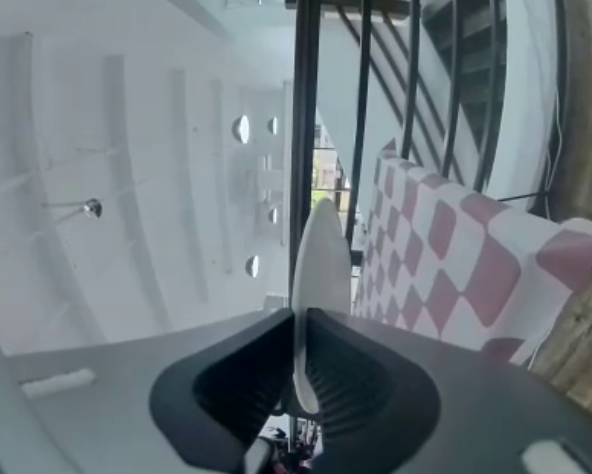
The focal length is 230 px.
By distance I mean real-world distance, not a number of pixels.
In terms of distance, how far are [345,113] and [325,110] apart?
19.5 centimetres

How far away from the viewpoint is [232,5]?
8.017 feet

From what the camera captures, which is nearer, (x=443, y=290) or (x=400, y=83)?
(x=443, y=290)

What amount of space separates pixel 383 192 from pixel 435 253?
33.5 centimetres

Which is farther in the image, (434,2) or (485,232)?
(434,2)

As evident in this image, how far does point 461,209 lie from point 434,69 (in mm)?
2304

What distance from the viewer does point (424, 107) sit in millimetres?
1821

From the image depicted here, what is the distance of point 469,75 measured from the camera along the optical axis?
4.745 feet

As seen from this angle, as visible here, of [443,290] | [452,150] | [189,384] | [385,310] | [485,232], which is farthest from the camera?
[452,150]

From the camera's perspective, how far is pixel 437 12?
1207mm

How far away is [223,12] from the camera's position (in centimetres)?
236.5

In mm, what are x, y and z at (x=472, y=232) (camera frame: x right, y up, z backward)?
(227, -1, -257)

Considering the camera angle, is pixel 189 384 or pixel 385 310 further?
pixel 385 310

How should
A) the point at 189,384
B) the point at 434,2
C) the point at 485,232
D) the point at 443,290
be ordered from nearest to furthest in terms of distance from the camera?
the point at 189,384 < the point at 485,232 < the point at 443,290 < the point at 434,2

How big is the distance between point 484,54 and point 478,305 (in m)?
2.151

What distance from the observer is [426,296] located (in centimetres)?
38.1

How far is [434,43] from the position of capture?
1.501 meters

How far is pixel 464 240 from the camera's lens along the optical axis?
27.3 centimetres

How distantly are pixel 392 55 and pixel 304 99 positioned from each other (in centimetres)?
175.8

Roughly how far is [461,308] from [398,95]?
221.8 centimetres

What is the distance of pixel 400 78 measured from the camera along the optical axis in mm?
1736

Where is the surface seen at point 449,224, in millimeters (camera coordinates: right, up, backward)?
(232, 13, -313)

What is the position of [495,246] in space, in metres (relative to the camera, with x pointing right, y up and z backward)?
(0.223, -0.018, -0.214)
